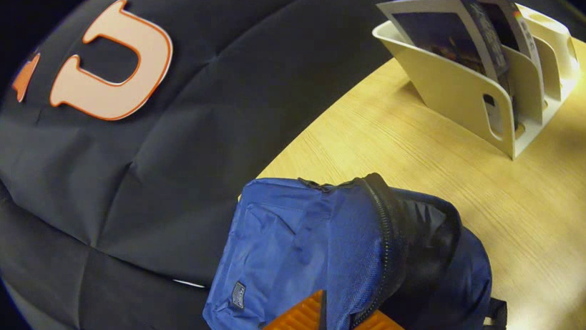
Q: When you look at this photo, can you tell me which of the two, the blue schoolbag @ (304, 251) or the surface at (289, 161), is positioned farther away from the camera that took it? Format: JSON
A: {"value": "surface at (289, 161)"}
Q: What depth does the camera see the bookshelf @ (461, 90) at in inches? Roughly is fine. Format: JSON
A: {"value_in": 9}
Q: Is the surface at (256, 155) or the surface at (374, 166) the nearer one? Format: JSON
A: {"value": "surface at (374, 166)"}
Q: i need the depth for the surface at (399, 76)
(in inches) Roughly is fine. Format: JSON
A: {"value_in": 19}
Q: Depth of the surface at (462, 171) from the viewer in inches? Roughly is fine. Format: JSON
A: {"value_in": 10}
Q: Is the surface at (499, 217) nearer than 20 inches to the camera or not? Format: JSON
A: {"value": true}
Q: How far back from the lens is the surface at (157, 139) in inches? Roughly is fine. Format: JSON
A: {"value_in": 20}
Q: Quick check: how far is the blue schoolbag @ (304, 251) from the surface at (399, 76) in inches? Roughly is fine. Format: JSON
A: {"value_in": 20}
